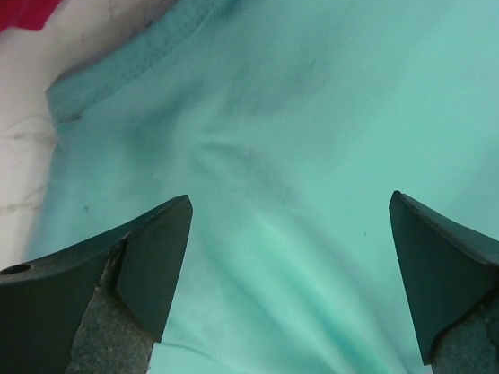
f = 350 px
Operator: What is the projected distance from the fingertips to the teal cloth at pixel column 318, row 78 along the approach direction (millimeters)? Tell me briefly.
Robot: I'd say 79 mm.
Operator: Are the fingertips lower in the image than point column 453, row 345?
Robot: No.
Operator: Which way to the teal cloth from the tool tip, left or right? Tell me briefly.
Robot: Hmm, right.
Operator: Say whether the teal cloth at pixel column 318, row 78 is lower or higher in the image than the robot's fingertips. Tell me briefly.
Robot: In the image, the teal cloth at pixel column 318, row 78 appears higher than the robot's fingertips.
